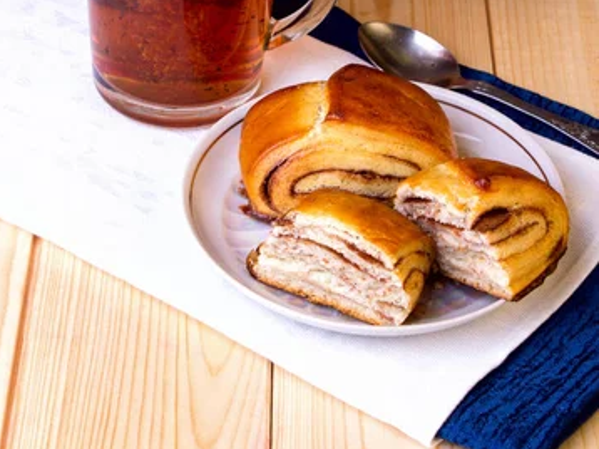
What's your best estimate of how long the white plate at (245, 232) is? Approximately 0.150 meters
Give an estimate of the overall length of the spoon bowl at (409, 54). Approximately 0.051 meters
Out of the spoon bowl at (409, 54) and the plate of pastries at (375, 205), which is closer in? The plate of pastries
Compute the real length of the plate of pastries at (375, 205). Approximately 0.149 meters
